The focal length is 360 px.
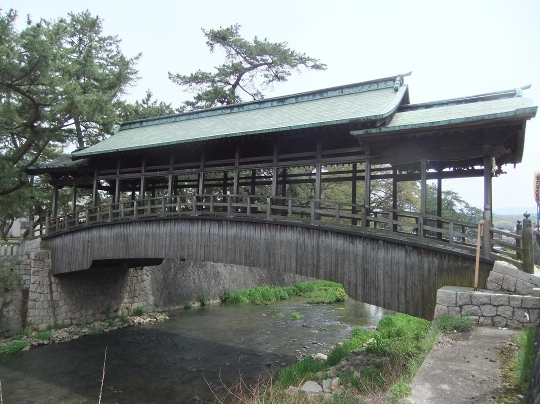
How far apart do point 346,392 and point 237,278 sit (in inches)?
681

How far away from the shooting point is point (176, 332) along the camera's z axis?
49.7 ft

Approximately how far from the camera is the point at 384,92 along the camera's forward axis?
11391mm

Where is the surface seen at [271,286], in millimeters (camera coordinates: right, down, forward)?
(86, 5770, 24750)

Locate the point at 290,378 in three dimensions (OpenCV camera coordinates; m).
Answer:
(0.51, 4.36, 8.93)

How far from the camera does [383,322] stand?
12.9 m

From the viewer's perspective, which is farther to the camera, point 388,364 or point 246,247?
point 246,247

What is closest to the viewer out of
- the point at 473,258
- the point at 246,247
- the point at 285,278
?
the point at 473,258

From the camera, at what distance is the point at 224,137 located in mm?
10617

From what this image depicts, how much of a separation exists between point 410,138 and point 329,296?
14.9 meters

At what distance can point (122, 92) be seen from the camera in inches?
874

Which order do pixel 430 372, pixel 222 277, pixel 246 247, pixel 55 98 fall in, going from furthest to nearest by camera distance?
1. pixel 222 277
2. pixel 55 98
3. pixel 246 247
4. pixel 430 372

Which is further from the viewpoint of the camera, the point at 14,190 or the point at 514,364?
the point at 14,190

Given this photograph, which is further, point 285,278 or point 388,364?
point 285,278

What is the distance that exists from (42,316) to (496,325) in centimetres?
1526

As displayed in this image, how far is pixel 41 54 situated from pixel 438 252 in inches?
610

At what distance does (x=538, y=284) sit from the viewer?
5.97 metres

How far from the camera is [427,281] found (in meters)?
7.57

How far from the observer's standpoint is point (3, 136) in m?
18.5

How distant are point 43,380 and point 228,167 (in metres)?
8.18

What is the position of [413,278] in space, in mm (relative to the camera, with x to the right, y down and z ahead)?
(3069, 1634, 7742)

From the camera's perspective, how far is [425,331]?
353 inches

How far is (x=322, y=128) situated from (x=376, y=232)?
3.04 m
